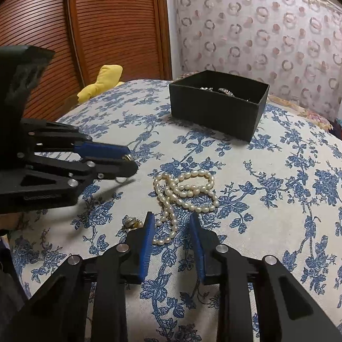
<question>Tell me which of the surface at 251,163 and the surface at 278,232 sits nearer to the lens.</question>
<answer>The surface at 278,232.</answer>
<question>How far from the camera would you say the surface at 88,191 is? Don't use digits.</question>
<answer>Sixteen centimetres.</answer>
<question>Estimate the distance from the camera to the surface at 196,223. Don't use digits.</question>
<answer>Ten centimetres.</answer>
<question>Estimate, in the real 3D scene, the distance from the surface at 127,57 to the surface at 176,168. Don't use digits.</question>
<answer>One hundred seven centimetres.</answer>
